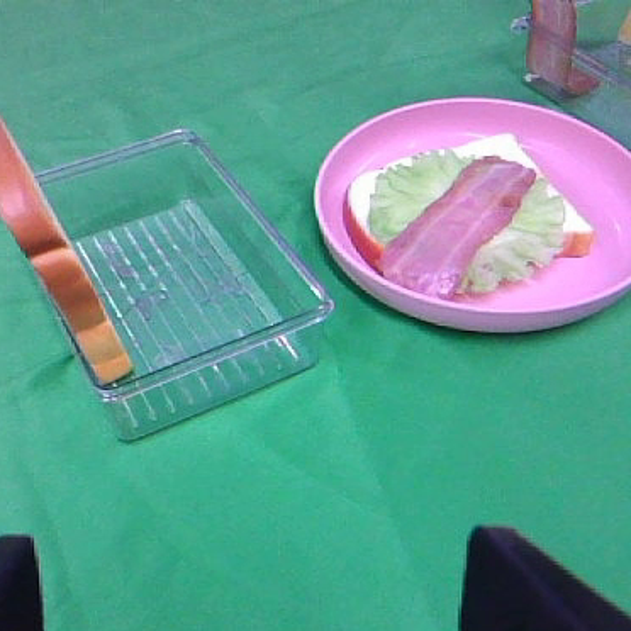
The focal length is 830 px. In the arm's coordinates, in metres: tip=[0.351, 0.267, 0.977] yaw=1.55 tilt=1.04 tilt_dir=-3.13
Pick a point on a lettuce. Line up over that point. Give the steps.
Lettuce: at (407, 187)
Where the gripper would land: below the picture
Error right in the picture ≈ 0.093 m
Error up in the picture ≈ 0.362 m
Picture right, in the arm's axes = (cos(yaw), sin(yaw)) = (cos(1.55), sin(1.55)) = (0.021, 1.000)
Picture up, in the arm's axes = (-sin(yaw), cos(yaw)) = (-1.000, 0.021)
Move = error right × picture right + error up × picture up = 0.093 × (0.021, 1.000) + 0.362 × (-1.000, 0.021) = (-0.360, 0.101) m
New position = tip + move = (0.351, 0.267) + (-0.360, 0.101) = (-0.009, 0.368) m
Length of the move = √((-0.360)² + 0.101²) = 0.374 m
Lined up already (within 0.02 m)? 0.374 ≥ 0.02, so no
